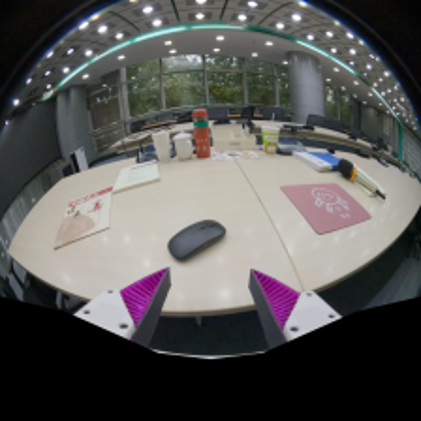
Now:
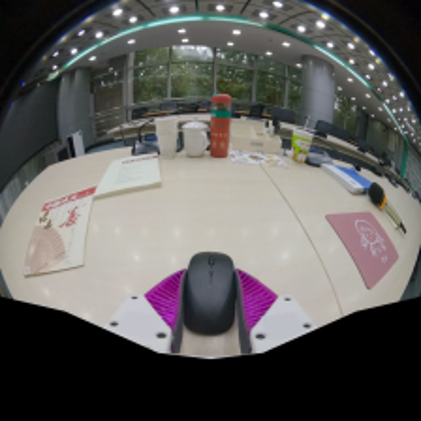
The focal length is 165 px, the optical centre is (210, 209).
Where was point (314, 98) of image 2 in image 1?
[303, 93]
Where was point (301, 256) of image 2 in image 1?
[250, 210]
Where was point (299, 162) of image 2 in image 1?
[270, 153]
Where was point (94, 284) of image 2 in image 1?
[117, 236]
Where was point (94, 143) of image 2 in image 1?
[97, 158]
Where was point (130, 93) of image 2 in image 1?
[126, 106]
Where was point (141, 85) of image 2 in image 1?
[136, 98]
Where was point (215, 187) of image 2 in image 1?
[197, 177]
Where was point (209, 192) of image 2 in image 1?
[192, 181]
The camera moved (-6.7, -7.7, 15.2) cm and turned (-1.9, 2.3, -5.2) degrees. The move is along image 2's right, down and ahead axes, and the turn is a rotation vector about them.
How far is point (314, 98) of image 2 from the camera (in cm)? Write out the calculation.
In image 1: (303, 93)
Lens distortion: too large to triangulate
Estimated depth ≈ 266.9 cm
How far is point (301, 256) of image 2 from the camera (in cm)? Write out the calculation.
In image 1: (250, 210)
Lens distortion: too large to triangulate
Estimated depth ≈ 22.5 cm
